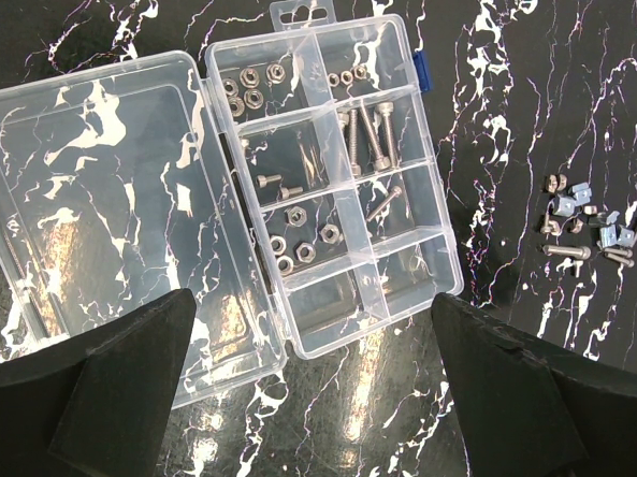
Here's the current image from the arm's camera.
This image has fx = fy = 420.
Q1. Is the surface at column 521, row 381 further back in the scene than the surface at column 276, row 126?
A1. No

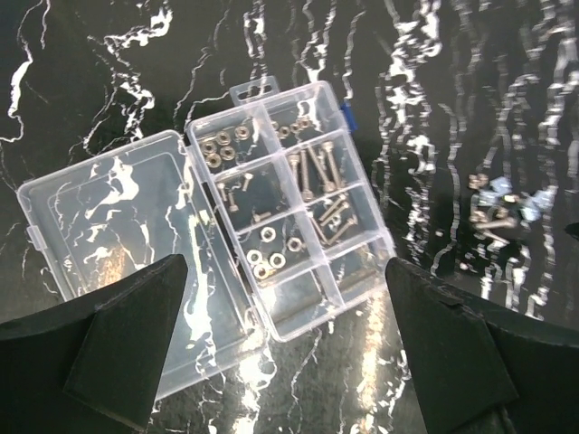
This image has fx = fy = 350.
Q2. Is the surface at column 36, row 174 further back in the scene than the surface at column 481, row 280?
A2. No

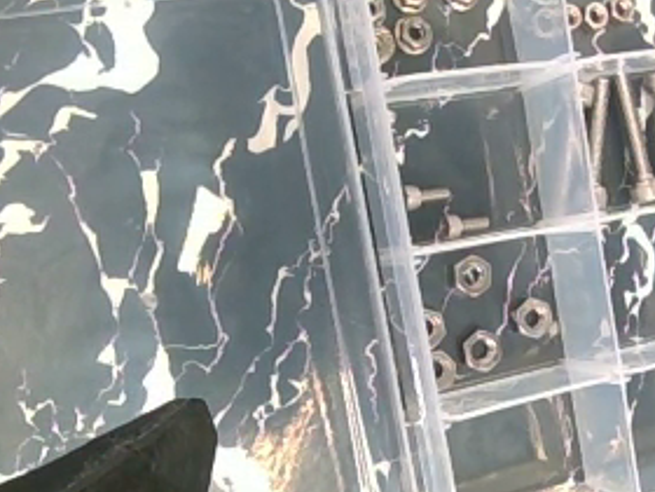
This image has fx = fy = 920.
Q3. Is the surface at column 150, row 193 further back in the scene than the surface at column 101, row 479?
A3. Yes

